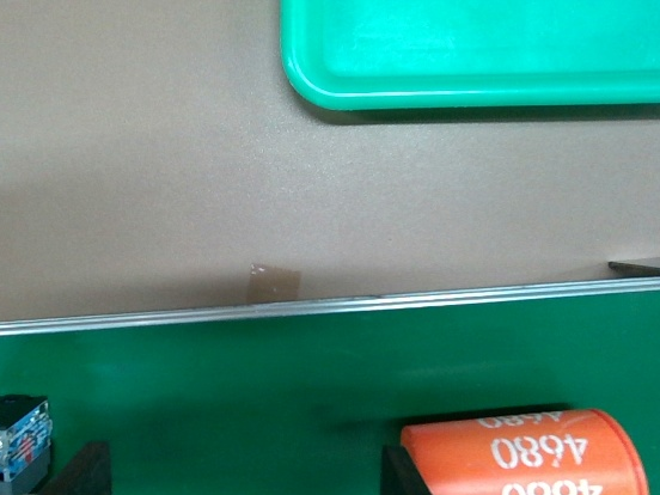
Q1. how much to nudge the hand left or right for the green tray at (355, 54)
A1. right: 5.2 centimeters

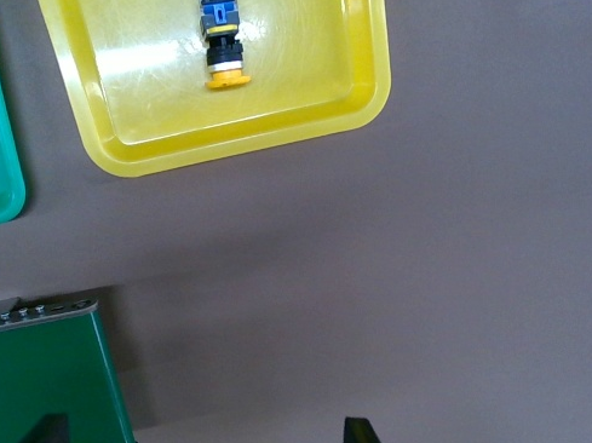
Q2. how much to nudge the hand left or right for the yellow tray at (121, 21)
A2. left: 8.6 centimeters

